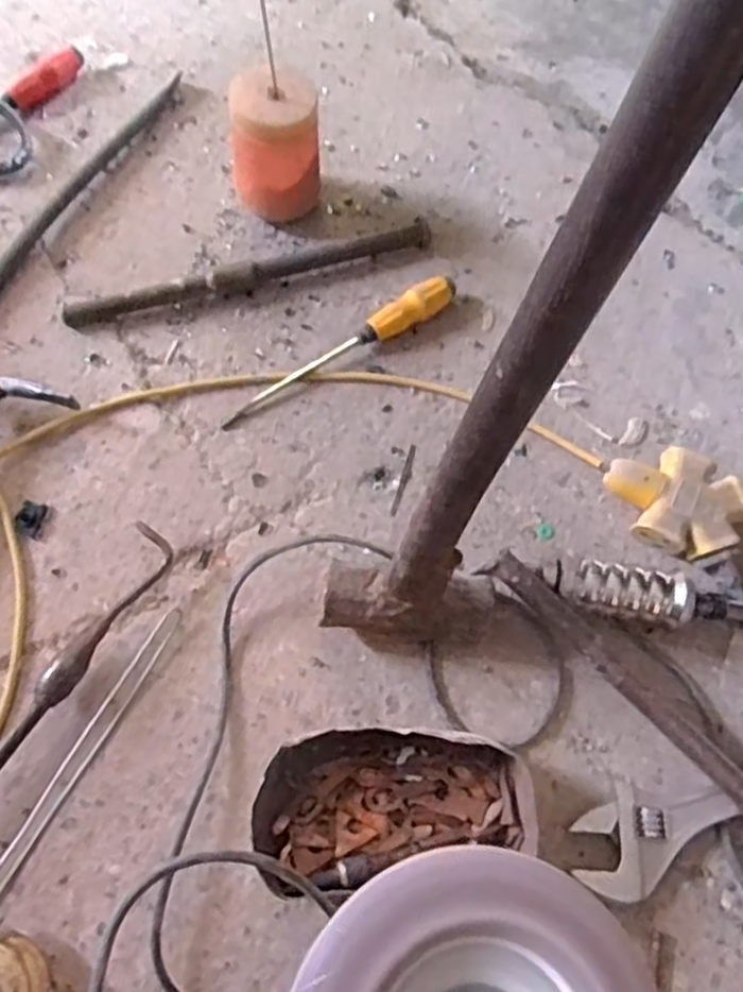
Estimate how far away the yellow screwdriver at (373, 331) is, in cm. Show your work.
Edges: (224, 430), (451, 279)
Real size across the view ≈ 25.7 cm
Apparent size = √((451 - 224)² + (430 - 279)²) = 273 px
Focal length ≈ 740 px
Depth = focal length · real size / apparent size = 740 · 25.7 / 273 = 69.7 cm
